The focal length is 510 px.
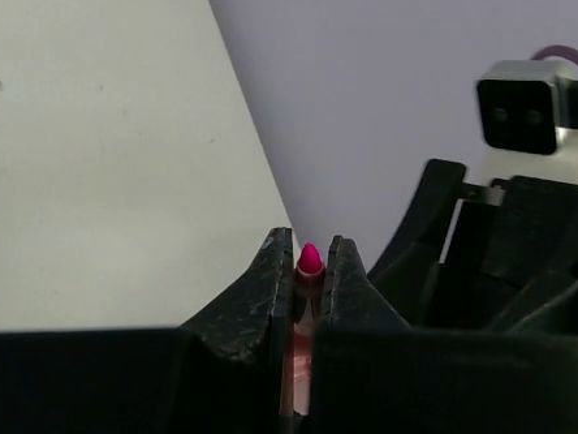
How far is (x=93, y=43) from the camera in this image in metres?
0.598

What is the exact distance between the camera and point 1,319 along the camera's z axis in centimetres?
42.5

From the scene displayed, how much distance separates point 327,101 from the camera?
81.5 cm

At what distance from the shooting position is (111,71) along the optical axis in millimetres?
608

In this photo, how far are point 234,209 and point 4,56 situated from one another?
1.072 ft

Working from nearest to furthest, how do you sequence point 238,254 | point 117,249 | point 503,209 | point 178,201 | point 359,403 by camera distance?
1. point 359,403
2. point 503,209
3. point 117,249
4. point 178,201
5. point 238,254

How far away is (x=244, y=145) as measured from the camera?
0.790 metres

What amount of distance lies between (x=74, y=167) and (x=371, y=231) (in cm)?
45.6

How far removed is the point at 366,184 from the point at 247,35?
326 mm

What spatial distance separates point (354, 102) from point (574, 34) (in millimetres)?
325

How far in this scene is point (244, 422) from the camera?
57 millimetres

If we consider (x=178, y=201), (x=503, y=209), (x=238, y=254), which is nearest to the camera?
(x=503, y=209)

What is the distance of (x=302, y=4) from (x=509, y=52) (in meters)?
0.336

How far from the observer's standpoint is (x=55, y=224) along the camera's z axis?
48.8 centimetres

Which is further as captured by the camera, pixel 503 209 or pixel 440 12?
pixel 440 12

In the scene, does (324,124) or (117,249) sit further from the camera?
(324,124)

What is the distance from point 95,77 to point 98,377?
612mm

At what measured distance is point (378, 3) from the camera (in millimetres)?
751

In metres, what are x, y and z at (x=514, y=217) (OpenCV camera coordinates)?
(0.105, 0.000, 0.229)

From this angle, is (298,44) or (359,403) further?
(298,44)

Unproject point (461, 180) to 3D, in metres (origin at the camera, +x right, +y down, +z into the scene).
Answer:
(0.085, -0.018, 0.245)

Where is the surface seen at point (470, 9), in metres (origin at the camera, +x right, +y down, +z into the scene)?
(0.258, -0.294, 0.690)

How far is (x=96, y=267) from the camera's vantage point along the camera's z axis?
511mm
